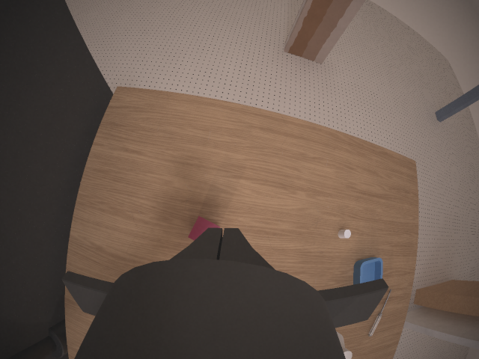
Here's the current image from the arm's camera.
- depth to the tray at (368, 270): 41 centimeters
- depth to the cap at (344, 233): 40 centimeters
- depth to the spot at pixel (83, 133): 39 centimeters
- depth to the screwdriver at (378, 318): 37 centimeters
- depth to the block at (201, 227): 34 centimeters
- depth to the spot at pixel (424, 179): 151 centimeters
